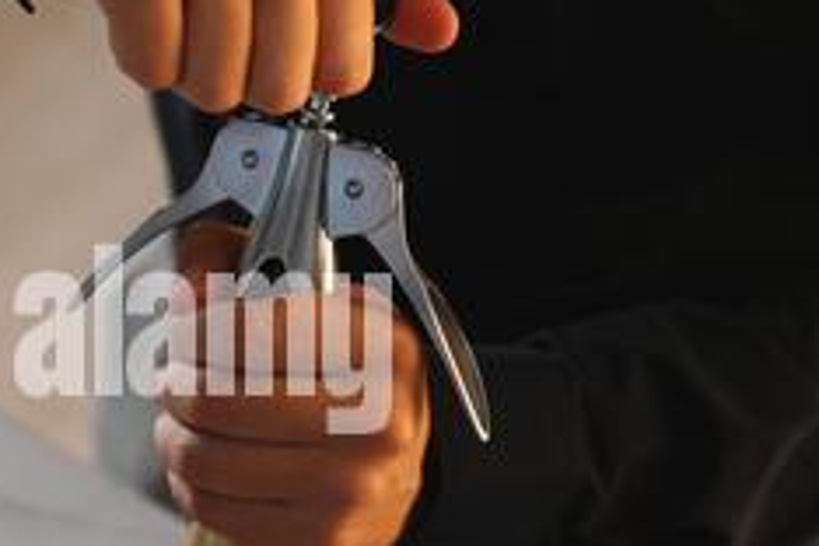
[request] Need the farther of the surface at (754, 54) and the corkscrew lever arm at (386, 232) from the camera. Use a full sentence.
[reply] Seen from the camera, of the surface at (754, 54) and the corkscrew lever arm at (386, 232) the further one is the surface at (754, 54).
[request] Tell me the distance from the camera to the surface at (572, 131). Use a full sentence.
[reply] Measured from the camera, the surface at (572, 131) is 1.4 m away.
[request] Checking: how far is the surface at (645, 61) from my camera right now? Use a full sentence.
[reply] Measured from the camera, the surface at (645, 61) is 1.4 m away.
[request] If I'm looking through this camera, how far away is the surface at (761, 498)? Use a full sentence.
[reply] The range from the camera to the surface at (761, 498) is 1.3 m.
